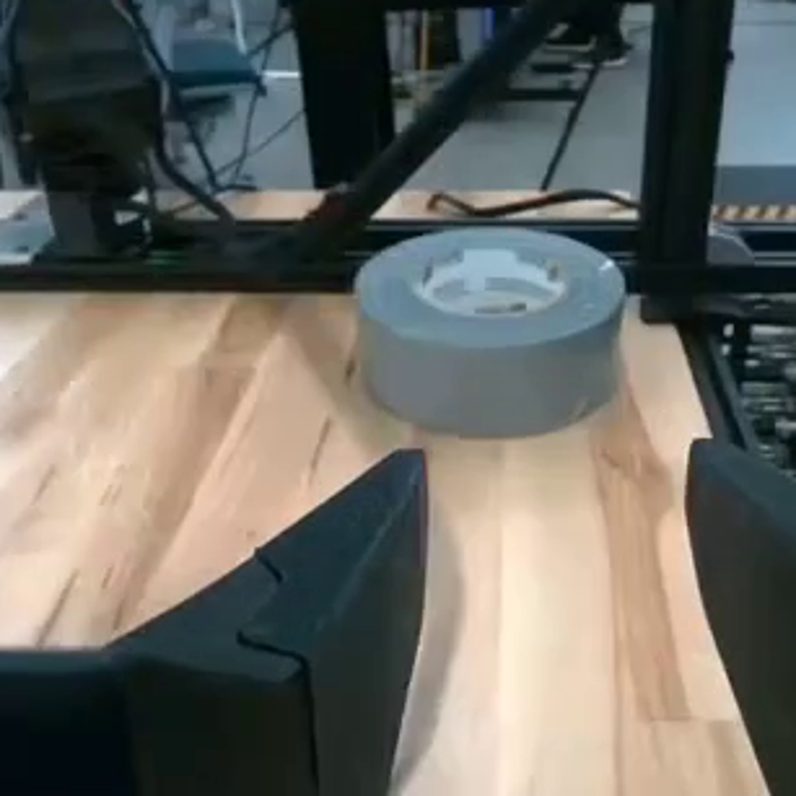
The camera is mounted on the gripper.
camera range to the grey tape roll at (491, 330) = 395 millimetres
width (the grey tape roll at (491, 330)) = 128 millimetres
